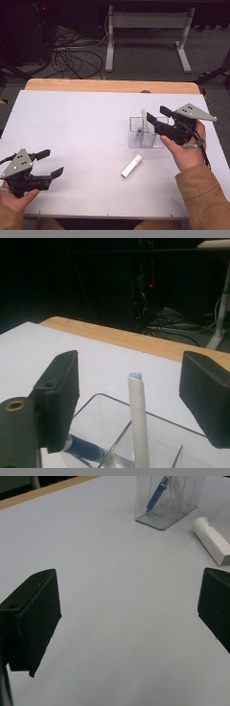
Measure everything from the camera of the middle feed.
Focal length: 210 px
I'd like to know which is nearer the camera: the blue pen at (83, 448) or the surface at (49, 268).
The blue pen at (83, 448) is closest.
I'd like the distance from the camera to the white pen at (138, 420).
Somewhere near 0.5 feet.
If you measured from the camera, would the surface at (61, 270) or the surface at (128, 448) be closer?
The surface at (128, 448) is in front.
